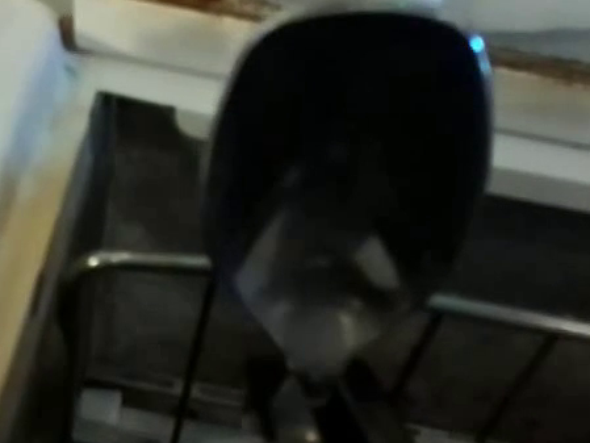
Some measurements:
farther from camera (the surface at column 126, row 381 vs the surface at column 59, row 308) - The surface at column 126, row 381
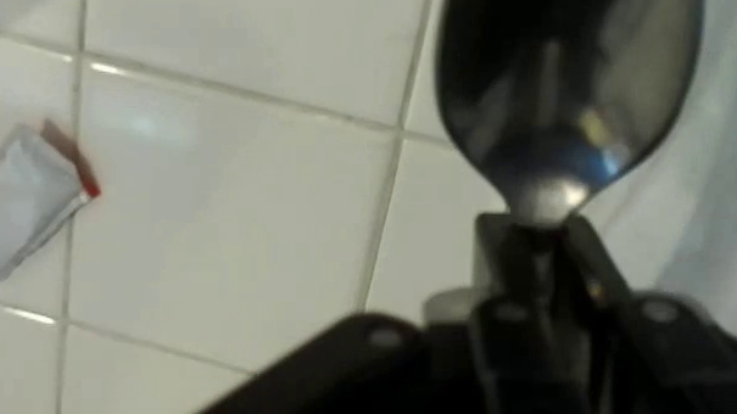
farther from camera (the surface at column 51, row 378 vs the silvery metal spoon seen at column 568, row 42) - The surface at column 51, row 378
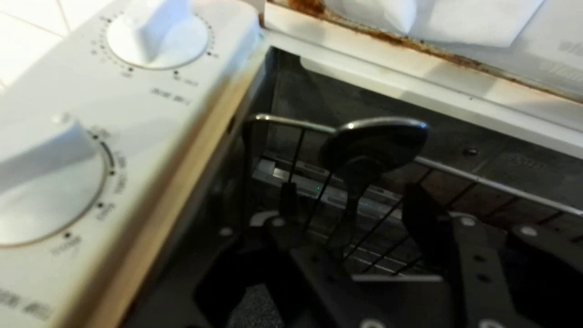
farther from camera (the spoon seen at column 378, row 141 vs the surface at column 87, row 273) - The spoon seen at column 378, row 141
